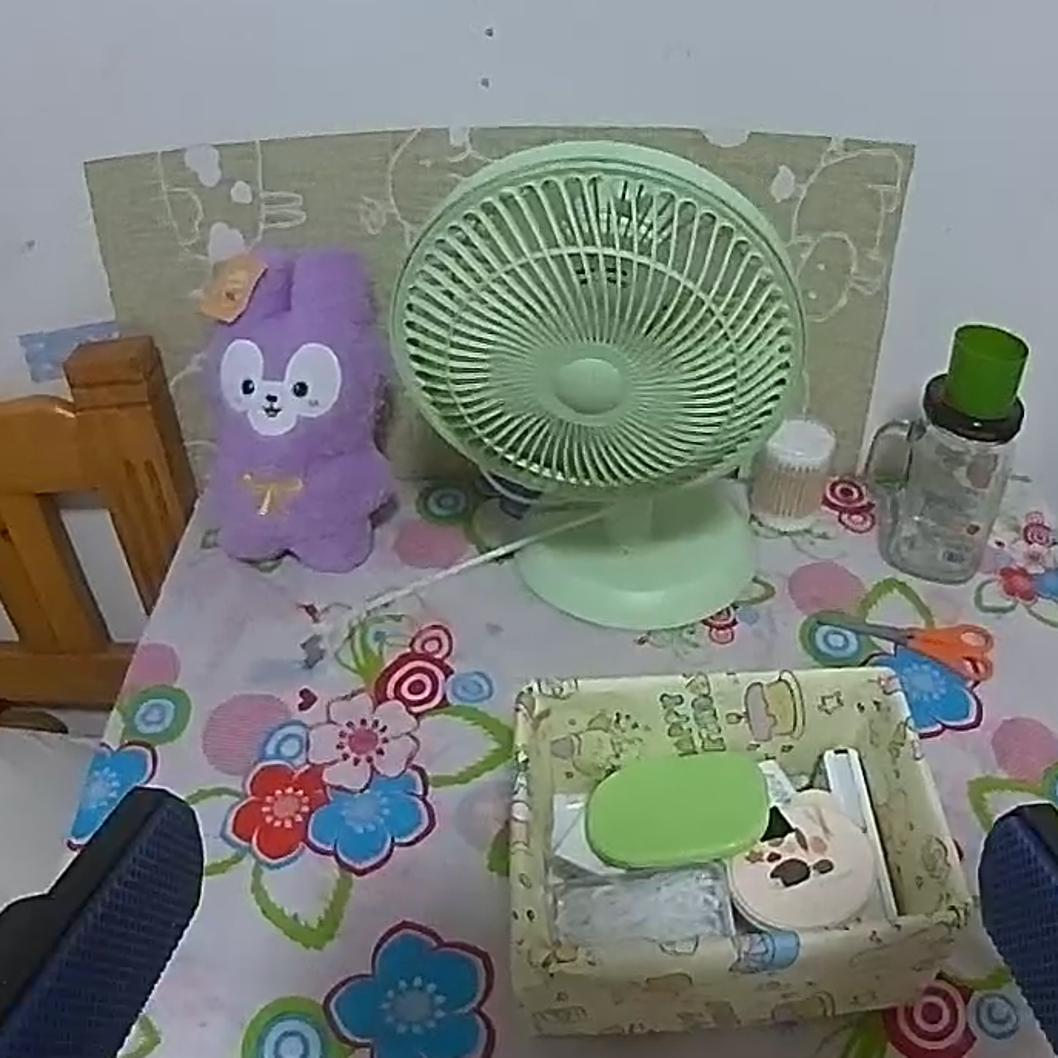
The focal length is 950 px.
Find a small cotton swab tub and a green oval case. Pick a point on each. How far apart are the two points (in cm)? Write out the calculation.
Small cotton swab tub: at (793, 472), depth ≈ 68.2 cm
Green oval case: at (678, 807), depth ≈ 46.0 cm
Offset in the image plane ≈ 21.0 cm
Depth offset = 68.2 - 46.0 = 22.2 cm
Total distance = √(offset in the image plane² + depth offset²) = √(21.0² + 22.2²) = 30.6 cm
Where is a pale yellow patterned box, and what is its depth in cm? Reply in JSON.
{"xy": [698, 977], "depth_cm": 35.6}
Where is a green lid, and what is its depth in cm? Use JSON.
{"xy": [987, 373], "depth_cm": 57.1}
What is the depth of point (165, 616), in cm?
63.4
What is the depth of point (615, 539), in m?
0.67
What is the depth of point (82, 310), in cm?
64.9
